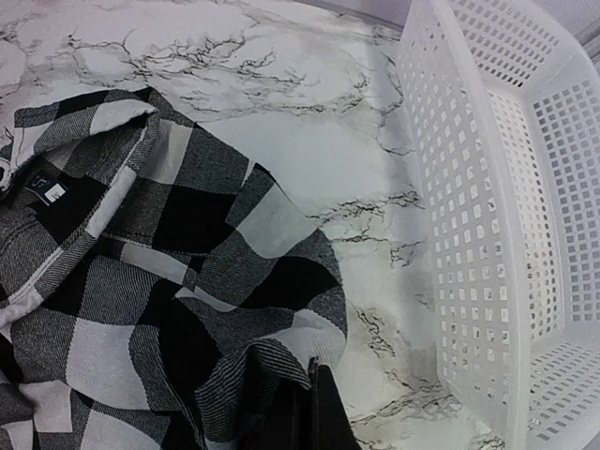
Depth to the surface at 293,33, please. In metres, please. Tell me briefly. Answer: That's 0.237 m.
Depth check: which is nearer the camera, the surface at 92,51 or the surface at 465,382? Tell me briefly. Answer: The surface at 465,382 is closer to the camera.
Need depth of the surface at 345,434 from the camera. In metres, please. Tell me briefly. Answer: It's 0.060 m away.
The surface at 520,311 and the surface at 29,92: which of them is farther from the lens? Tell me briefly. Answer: It's the surface at 29,92.
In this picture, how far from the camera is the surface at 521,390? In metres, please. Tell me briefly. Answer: Somewhere near 0.097 m.
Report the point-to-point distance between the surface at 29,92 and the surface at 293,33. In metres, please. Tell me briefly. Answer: Roughly 0.216 m.
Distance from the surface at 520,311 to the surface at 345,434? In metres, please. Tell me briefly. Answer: Around 0.091 m, point to point.
